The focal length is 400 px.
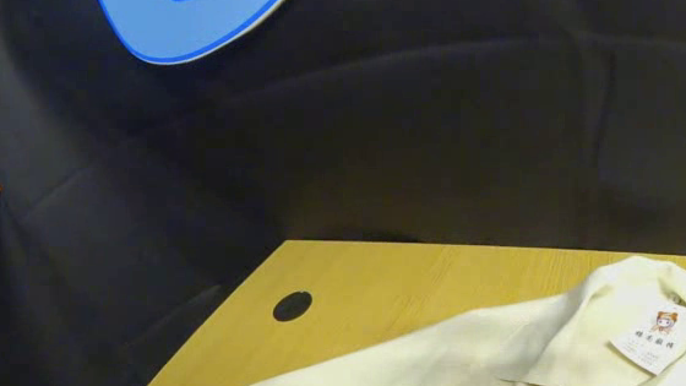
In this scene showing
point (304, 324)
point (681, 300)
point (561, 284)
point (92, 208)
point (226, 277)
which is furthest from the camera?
point (226, 277)

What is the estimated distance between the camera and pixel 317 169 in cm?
44.1

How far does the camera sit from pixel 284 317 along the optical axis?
16.62 inches

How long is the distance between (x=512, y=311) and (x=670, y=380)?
0.476 feet

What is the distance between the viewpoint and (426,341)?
0.998ft

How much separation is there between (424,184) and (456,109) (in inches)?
4.06

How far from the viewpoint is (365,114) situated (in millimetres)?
359

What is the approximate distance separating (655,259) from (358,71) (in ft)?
1.128

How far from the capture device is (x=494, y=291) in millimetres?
341

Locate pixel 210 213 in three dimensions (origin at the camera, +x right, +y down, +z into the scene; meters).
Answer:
(-0.176, 0.023, 0.500)

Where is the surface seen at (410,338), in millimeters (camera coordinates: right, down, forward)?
(57, 143, 315)

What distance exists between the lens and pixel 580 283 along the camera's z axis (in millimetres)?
299

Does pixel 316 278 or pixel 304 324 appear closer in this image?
pixel 304 324

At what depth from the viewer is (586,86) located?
0.799 ft

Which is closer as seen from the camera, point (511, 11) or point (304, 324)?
point (511, 11)

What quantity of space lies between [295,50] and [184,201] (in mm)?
260

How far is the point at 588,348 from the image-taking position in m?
0.222

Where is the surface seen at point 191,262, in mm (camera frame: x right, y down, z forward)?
(-223, 102, 538)

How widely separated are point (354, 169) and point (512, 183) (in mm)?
163

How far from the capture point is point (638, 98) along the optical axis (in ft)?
0.739

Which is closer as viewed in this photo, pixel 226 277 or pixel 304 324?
pixel 304 324

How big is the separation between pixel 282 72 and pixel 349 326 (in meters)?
0.290

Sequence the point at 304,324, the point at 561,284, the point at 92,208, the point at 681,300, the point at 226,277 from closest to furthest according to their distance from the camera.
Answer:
1. the point at 681,300
2. the point at 561,284
3. the point at 304,324
4. the point at 92,208
5. the point at 226,277
